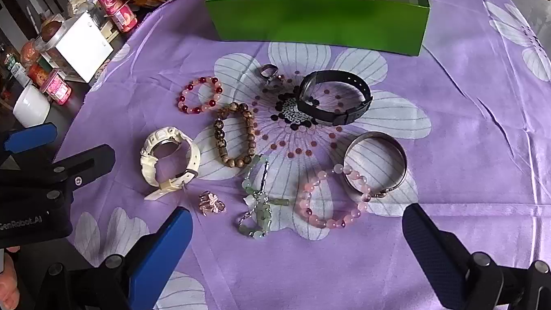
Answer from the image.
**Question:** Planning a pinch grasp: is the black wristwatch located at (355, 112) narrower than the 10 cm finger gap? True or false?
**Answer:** true

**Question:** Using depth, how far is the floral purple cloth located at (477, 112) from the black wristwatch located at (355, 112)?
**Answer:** 14.8 cm

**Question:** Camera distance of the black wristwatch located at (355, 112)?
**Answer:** 22.7 cm

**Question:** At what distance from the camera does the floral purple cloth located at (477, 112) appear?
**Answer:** 22.8 cm

